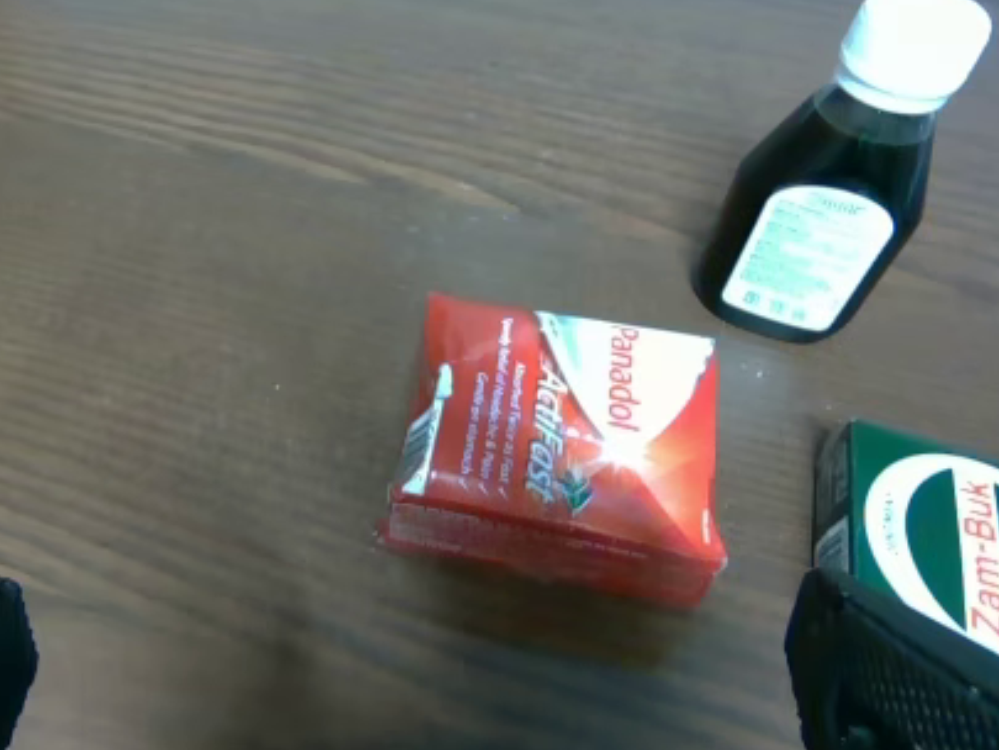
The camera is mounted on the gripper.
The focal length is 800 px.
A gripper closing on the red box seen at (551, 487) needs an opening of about eight centimetres.
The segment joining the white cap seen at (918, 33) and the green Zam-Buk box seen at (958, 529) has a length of twelve centimetres.
